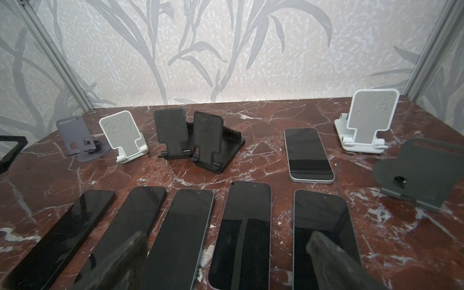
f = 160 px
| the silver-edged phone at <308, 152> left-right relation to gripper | Right. |
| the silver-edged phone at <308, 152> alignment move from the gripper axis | 16.7 cm right, 6.9 cm down. |
